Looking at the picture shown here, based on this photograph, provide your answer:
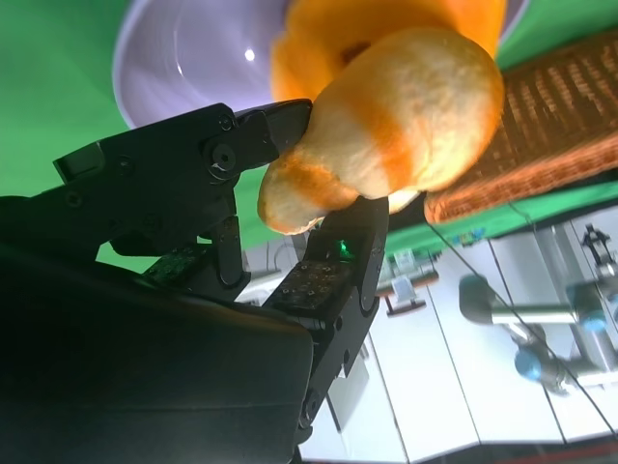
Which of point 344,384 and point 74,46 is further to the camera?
point 344,384

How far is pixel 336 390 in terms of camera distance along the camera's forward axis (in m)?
1.19

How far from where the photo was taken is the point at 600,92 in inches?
10.25

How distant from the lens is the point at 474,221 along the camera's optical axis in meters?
0.84

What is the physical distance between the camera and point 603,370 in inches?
55.36

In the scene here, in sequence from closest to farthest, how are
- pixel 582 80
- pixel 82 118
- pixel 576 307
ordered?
pixel 82 118, pixel 582 80, pixel 576 307

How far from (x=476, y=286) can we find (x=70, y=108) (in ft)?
4.88

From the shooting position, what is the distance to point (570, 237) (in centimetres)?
133.0

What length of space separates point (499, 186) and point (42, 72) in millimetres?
419

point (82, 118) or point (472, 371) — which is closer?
point (82, 118)

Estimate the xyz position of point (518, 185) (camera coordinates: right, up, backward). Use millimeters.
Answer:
(231, 52, -421)

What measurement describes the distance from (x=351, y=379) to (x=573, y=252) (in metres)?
0.91

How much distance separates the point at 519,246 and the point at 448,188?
169.0 centimetres

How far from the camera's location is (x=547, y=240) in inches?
57.42

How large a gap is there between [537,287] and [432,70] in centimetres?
188.4

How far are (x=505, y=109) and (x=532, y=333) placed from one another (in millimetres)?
1528

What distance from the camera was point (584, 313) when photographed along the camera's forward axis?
4.038 feet

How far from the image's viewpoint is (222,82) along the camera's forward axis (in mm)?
191

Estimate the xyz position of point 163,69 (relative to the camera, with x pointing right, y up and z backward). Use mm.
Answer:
(-65, 71, -163)

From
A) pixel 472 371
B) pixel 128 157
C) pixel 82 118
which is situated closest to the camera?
pixel 128 157

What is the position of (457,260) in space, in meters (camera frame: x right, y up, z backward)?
(0.708, -0.146, -1.849)

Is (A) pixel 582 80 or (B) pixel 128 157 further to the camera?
(A) pixel 582 80

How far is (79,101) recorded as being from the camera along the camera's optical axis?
177 millimetres
